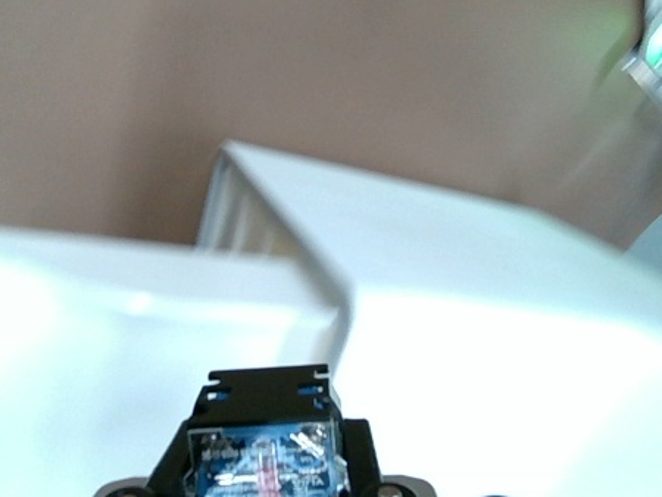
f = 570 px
- Which is farther out, the spot at pixel (446, 399) or the spot at pixel (56, 197)?
- The spot at pixel (56, 197).
- Check whether the distance from the camera to the spot at pixel (421, 308) exceeds 61 cm.
- No.
- The spot at pixel (287, 384): more than 10 cm from the lens or not?
- Yes.
- Tell me the distance from the camera to the spot at pixel (114, 346). Report lengths in centimetres.
- 26.3 cm.
- how far away is the spot at pixel (116, 228) from the camera in this shot
Report lengths in centimetres.
- 47.9 cm.
- Let me know whether the spot at pixel (227, 109) is farther from the camera than 80 cm.
- No.
